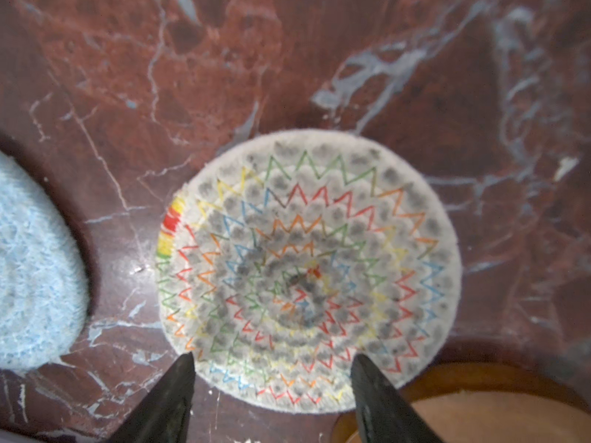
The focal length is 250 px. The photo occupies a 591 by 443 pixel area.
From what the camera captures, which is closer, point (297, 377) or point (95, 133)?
point (95, 133)

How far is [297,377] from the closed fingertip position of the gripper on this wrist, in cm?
1.4

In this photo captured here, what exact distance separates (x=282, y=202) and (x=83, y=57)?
73 millimetres

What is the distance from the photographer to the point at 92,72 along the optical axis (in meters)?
0.071

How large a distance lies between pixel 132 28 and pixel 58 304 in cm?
9.9

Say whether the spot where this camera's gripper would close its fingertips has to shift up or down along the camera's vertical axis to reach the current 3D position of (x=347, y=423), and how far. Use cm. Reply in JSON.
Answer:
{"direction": "down", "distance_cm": 3.2}

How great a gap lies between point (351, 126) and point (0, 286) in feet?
0.480

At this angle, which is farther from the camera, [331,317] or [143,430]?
[331,317]

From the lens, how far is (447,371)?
10.2 cm

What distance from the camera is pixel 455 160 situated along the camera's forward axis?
0.259 ft

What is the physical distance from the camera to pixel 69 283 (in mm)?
87

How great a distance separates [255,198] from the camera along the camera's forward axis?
0.249 ft

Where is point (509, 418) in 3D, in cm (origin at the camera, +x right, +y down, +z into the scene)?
(7.5, 6.6, 9.8)

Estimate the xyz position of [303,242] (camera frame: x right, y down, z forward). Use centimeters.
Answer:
(0.2, 0.7, 8.1)

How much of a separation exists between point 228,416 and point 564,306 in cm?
13.9

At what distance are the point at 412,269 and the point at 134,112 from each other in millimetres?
100

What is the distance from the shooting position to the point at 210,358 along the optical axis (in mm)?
95

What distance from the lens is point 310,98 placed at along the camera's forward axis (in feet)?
0.240

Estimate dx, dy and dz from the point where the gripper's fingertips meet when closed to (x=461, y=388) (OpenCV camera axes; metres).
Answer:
(0.071, 0.005, 0.003)

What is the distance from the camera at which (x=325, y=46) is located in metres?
0.069

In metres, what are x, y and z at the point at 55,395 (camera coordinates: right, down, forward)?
(-0.129, 0.088, 0.120)

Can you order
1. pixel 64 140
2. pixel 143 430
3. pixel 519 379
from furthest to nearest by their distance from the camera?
pixel 519 379
pixel 64 140
pixel 143 430

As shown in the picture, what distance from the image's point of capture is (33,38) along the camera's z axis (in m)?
0.067

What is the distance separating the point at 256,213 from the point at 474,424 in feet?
0.358

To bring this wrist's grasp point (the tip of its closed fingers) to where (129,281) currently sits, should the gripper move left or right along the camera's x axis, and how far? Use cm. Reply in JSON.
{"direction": "left", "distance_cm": 5.6}

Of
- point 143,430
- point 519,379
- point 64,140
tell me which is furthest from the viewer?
point 519,379

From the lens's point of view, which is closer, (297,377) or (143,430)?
(143,430)
